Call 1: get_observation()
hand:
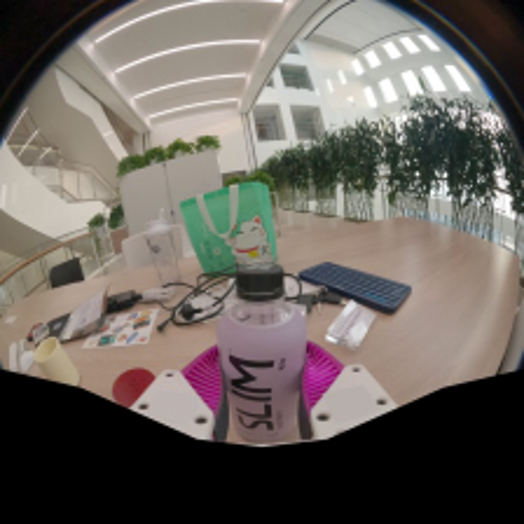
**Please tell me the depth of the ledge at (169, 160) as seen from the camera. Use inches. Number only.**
97.4

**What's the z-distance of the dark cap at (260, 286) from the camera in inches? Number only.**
3.9

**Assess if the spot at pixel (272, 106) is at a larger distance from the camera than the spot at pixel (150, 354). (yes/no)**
Yes

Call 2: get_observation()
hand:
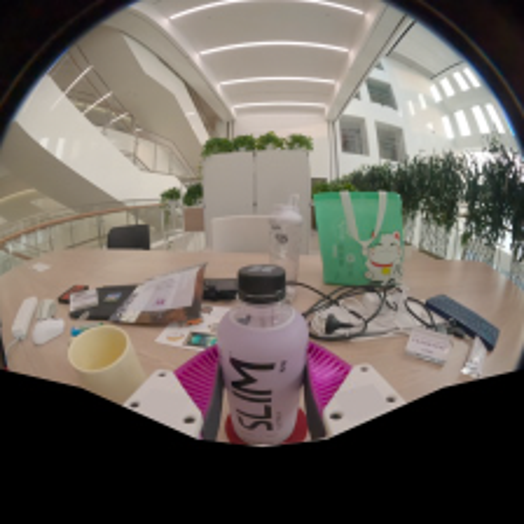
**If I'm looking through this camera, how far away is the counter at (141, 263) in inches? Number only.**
29.7

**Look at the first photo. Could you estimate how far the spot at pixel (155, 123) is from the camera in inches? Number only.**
235.9

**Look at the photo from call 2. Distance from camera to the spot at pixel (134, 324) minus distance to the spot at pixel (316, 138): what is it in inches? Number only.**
-249.9

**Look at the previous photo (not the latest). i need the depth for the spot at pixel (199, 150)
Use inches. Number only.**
102.6

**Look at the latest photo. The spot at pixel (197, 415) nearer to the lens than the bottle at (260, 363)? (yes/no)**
Yes

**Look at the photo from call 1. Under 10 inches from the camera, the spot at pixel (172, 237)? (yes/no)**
No

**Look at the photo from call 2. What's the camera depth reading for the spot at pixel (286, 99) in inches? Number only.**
233.0

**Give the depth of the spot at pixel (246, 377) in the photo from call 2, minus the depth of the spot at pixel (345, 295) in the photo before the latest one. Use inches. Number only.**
-12.3

